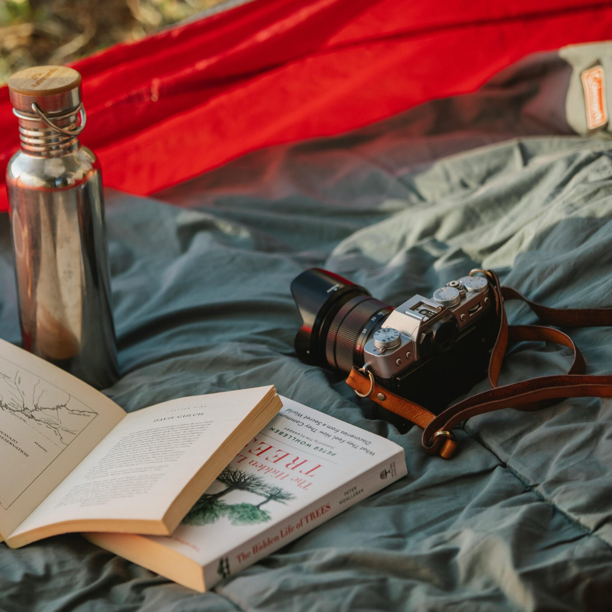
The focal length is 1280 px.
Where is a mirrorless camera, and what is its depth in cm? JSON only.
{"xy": [399, 336], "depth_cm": 80.0}
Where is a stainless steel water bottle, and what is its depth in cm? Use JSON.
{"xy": [60, 228], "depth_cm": 84.5}
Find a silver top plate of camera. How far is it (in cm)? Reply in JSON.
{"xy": [424, 322], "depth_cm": 80.2}
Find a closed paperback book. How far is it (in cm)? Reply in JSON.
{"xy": [268, 496], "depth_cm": 75.0}
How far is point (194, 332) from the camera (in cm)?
94.9
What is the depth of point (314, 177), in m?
1.128
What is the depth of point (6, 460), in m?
0.794
